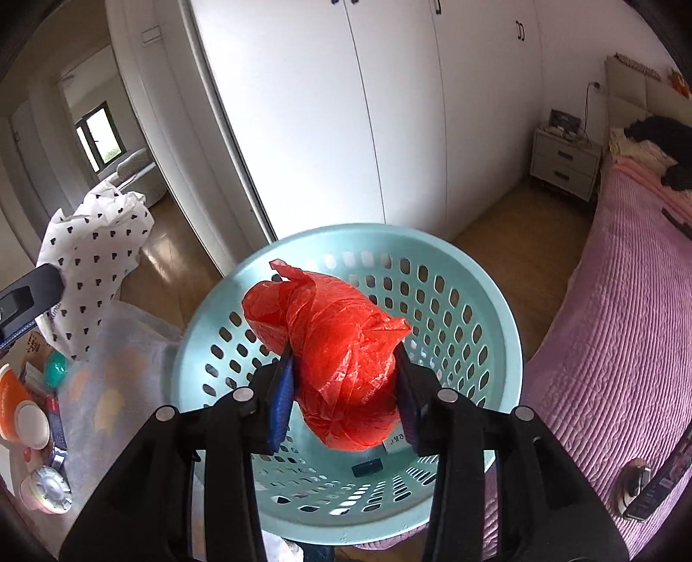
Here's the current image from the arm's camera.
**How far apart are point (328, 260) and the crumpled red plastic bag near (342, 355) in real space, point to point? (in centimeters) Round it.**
20 cm

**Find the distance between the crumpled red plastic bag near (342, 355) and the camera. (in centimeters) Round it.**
9 cm

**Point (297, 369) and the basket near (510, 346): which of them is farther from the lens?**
the basket near (510, 346)

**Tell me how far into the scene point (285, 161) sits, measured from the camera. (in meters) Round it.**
0.54 m

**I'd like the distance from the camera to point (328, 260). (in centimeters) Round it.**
28 cm

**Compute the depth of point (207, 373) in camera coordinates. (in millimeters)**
207 mm

